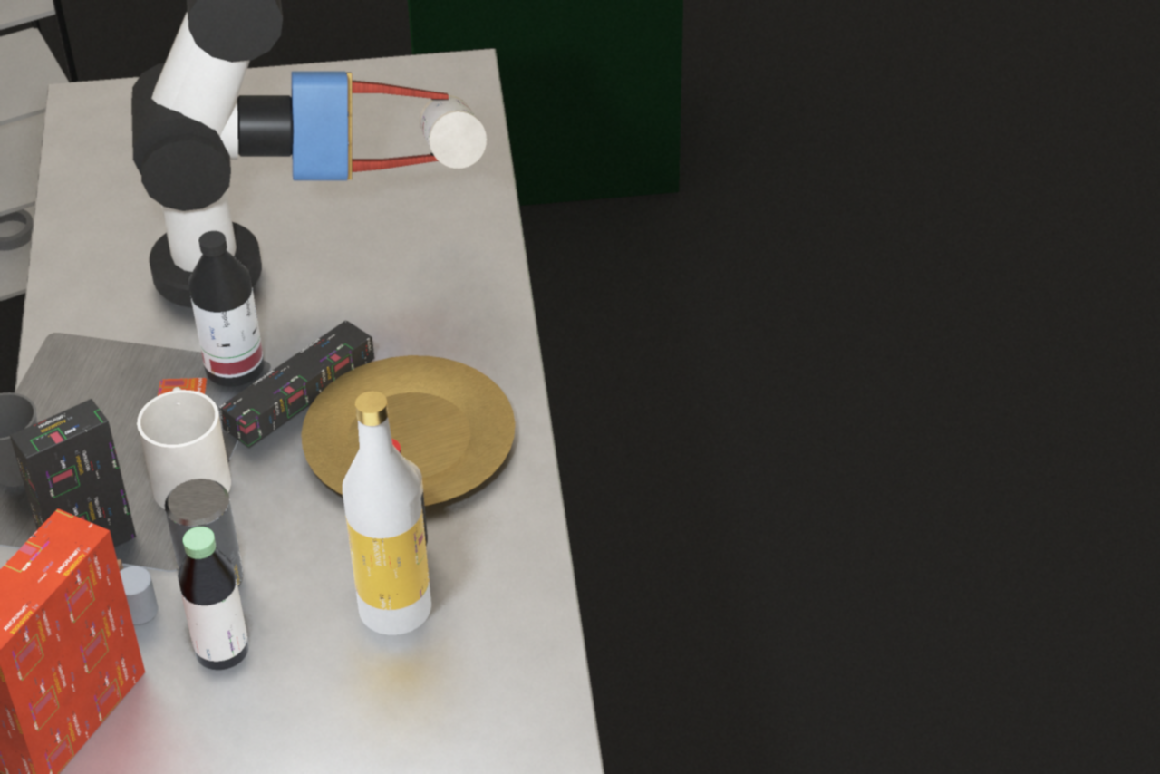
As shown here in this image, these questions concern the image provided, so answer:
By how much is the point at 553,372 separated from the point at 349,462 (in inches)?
54.26

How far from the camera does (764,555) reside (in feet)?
11.190

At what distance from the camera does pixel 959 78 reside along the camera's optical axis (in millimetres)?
4323

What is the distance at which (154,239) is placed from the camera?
2.656 m

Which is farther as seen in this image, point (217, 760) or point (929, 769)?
point (929, 769)

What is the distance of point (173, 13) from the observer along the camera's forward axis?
453.2cm

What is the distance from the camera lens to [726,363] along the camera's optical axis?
373.0 cm

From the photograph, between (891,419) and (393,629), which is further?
(891,419)

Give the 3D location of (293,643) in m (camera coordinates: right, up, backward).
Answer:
(-0.296, -0.264, -2.191)

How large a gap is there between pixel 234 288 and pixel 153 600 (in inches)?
14.75

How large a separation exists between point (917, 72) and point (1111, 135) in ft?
1.372

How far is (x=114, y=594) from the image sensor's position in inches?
81.14

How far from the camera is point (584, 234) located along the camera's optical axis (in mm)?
3989

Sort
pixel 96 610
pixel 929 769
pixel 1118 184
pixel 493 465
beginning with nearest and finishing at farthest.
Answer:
1. pixel 96 610
2. pixel 493 465
3. pixel 929 769
4. pixel 1118 184

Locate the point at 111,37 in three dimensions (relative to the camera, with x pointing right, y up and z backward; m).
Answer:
(-0.986, 0.736, -4.471)

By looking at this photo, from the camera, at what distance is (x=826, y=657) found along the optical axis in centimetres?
326.0

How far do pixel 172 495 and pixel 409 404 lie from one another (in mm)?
352
